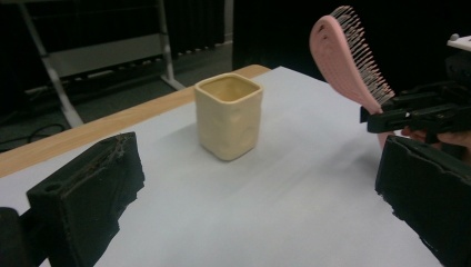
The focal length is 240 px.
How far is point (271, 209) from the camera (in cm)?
31.7
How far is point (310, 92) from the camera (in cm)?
58.4
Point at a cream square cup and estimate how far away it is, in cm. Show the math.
Pixel: (228, 92)
Edge pixels: (228, 73), (228, 159)
Size in the image = 159 - 73 = 86 px
Actual size ≈ 13.8 cm
Depth = focal length * actual size / size in the image = 240 * 13.8 / 86 = 38.5 cm
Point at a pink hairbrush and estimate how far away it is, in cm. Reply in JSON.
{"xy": [340, 51], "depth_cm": 23.5}
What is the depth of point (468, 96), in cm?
26.5
